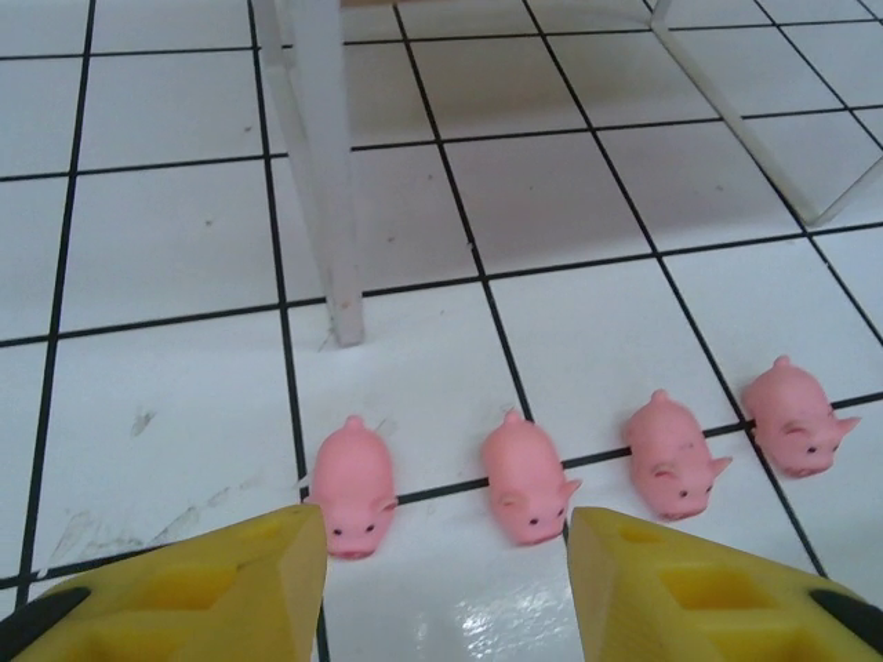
left or right for the white shelf leg seen at (324, 181)
=> left
Would the gripper still be short of the white shelf leg seen at (324, 181) after advancing 0.06 m in the direction it points?
=> Yes
